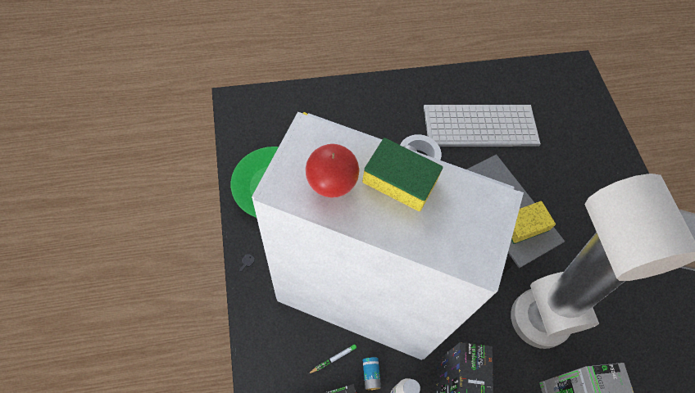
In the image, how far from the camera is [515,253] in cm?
111.8

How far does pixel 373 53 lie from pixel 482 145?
1.397 m

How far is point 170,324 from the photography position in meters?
1.964

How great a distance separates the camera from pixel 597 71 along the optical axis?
60.34 inches

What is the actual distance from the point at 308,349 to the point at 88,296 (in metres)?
1.259

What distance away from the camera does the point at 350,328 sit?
44.52 inches

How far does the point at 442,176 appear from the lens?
747 millimetres

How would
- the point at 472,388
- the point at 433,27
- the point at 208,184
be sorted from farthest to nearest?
the point at 433,27, the point at 208,184, the point at 472,388

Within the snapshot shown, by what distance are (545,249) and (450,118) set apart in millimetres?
458

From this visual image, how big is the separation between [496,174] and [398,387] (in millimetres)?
528

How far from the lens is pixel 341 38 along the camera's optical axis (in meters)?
2.664

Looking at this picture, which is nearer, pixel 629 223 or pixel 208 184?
pixel 629 223

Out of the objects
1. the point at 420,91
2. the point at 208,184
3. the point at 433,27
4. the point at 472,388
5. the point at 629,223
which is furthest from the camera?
the point at 433,27

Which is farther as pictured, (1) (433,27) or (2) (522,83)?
(1) (433,27)

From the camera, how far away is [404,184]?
0.692 meters

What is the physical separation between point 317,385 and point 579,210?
30.63 inches

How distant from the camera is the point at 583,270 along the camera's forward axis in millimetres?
809

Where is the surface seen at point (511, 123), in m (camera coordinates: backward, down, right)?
(-1.412, -0.200, 0.445)

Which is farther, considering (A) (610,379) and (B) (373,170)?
(A) (610,379)

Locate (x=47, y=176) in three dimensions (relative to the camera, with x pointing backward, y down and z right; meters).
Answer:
(-2.216, -0.086, -1.280)

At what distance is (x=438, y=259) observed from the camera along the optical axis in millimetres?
688

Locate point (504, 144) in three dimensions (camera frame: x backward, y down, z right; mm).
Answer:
(-1383, -139, 419)

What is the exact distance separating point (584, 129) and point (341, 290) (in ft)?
3.000
